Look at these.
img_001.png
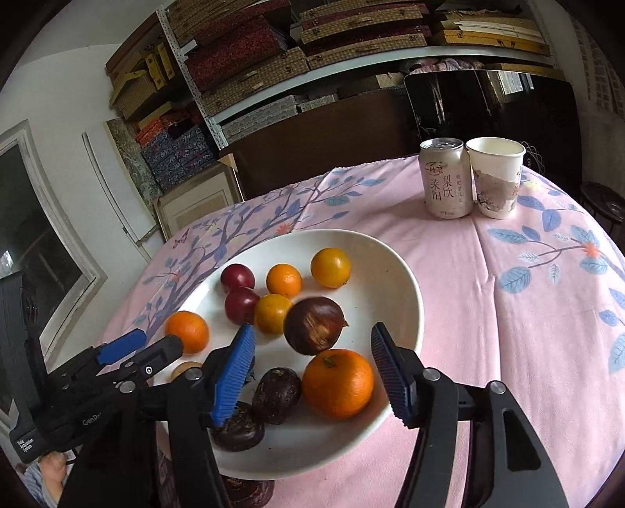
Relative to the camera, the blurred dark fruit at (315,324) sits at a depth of 15.7 centimetres.
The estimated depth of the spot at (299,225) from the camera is 36.8 centimetres.
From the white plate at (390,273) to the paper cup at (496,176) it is 16.2 centimetres.
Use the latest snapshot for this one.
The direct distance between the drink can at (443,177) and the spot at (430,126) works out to 76.3 centimetres.
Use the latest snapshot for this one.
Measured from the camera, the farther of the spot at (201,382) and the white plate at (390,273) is the white plate at (390,273).
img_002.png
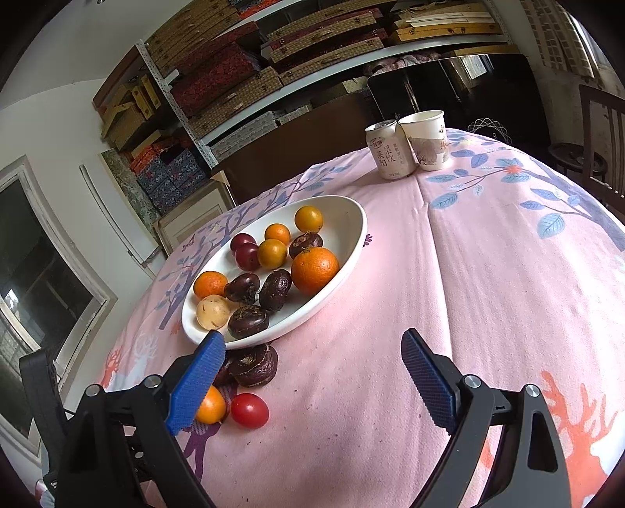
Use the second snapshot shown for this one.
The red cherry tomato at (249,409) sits 14.4 centimetres from the camera.
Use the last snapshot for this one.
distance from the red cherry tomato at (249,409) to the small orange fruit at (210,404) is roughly 3.9 centimetres
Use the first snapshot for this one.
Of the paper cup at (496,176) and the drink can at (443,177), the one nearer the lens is the paper cup.
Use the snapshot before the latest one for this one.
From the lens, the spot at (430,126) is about 75.1 centimetres away.
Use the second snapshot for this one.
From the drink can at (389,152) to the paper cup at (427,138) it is 6.5 centimetres.
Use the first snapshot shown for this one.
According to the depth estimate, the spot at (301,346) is 15.9 centimetres from the camera.
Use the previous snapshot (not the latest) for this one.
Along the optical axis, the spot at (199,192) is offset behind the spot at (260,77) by 34.6 centimetres.
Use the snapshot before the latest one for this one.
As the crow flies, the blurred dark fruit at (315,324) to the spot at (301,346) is 1.9 centimetres.
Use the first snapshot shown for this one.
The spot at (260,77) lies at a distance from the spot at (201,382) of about 114.3 centimetres.
